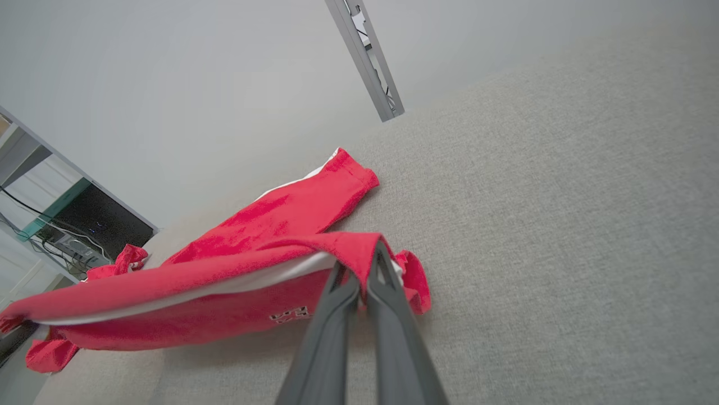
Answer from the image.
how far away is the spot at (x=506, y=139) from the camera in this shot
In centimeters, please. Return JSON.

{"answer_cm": 28}

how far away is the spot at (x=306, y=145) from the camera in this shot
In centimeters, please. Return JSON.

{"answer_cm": 80}

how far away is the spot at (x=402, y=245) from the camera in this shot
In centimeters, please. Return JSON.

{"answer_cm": 24}

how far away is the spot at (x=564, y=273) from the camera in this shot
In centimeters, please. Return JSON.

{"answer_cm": 17}

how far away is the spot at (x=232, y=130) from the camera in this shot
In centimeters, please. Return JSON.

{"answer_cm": 78}

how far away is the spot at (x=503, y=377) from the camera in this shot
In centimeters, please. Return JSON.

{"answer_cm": 15}

